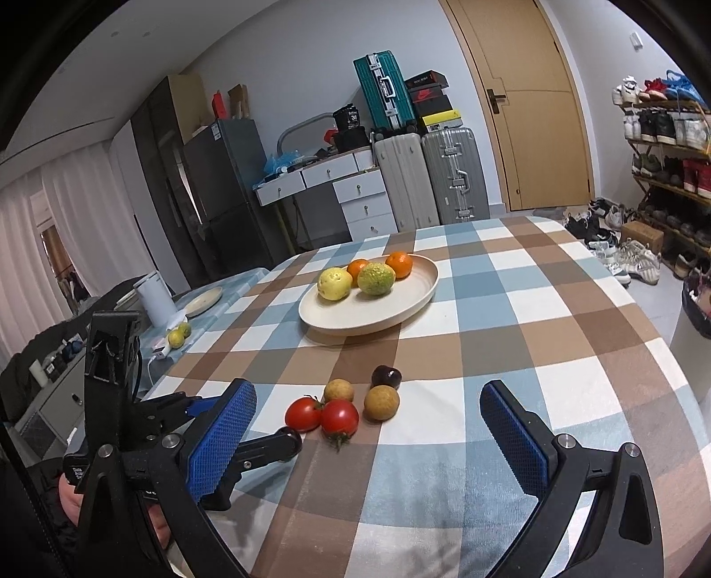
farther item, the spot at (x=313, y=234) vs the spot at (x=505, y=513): the spot at (x=313, y=234)
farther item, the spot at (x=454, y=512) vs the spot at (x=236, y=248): the spot at (x=236, y=248)
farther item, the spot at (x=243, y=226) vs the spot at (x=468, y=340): the spot at (x=243, y=226)
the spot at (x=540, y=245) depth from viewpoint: 0.385 metres
